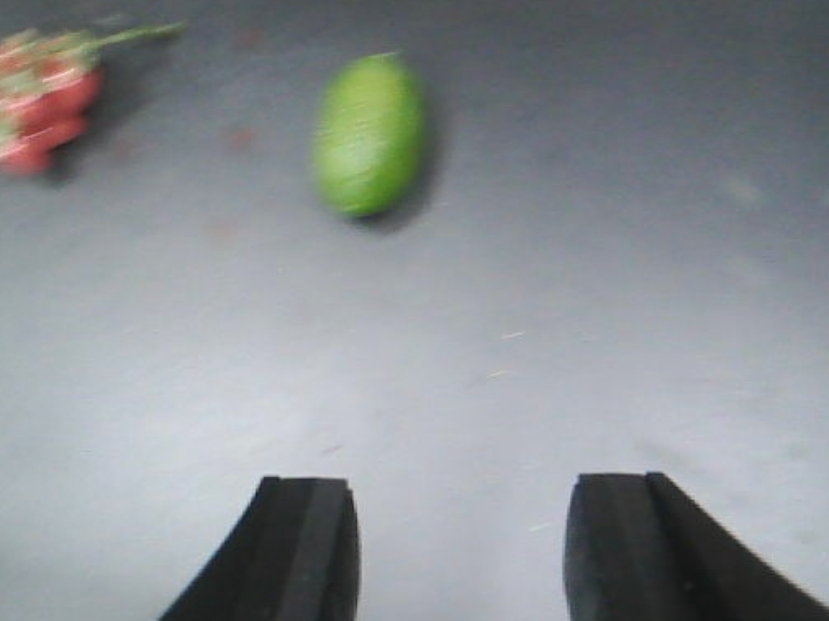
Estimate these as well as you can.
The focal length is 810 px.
Q: width check, the fruit at 371,133 vs 3 centimetres: is it wider
Return JSON.
A: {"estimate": true}
Q: Camera distance of the fruit at 371,133 (centimetres)? Return JSON.
A: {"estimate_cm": 37.3}
